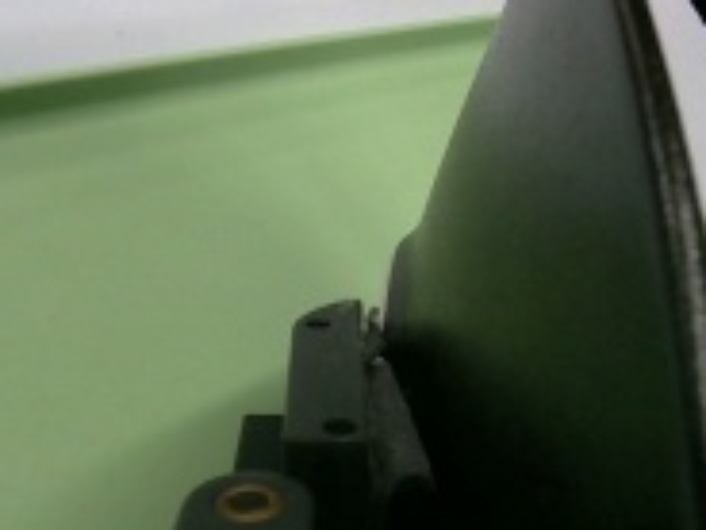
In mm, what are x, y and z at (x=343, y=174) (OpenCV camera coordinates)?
(-3, -29, 269)

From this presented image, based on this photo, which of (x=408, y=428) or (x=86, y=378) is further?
(x=86, y=378)

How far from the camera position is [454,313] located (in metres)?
0.094

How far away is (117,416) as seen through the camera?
19.1 cm

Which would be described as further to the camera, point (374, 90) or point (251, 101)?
point (374, 90)

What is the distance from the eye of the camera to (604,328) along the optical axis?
2.39 inches

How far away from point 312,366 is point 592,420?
62mm

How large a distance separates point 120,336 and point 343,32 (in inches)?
5.42

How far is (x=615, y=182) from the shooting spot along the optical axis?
0.062 metres

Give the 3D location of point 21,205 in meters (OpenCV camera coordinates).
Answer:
(-0.080, -0.014, 0.200)

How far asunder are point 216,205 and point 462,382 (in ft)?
0.514

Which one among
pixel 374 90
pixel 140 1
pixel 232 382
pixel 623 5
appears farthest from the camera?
pixel 374 90

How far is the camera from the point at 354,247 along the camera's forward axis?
25.8 cm

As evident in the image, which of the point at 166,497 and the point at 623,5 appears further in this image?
the point at 166,497

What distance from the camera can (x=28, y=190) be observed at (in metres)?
0.203

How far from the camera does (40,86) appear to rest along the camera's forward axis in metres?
0.210

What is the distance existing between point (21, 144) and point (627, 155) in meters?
0.179

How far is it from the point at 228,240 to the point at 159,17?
0.076 metres

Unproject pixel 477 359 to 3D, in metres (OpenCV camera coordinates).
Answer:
(0.013, 0.010, 0.084)

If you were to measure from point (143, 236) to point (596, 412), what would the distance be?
0.173 meters

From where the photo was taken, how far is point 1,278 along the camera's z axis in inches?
7.47

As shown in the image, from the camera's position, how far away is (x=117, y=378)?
19.5 cm

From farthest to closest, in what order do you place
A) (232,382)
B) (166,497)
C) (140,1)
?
(140,1), (232,382), (166,497)
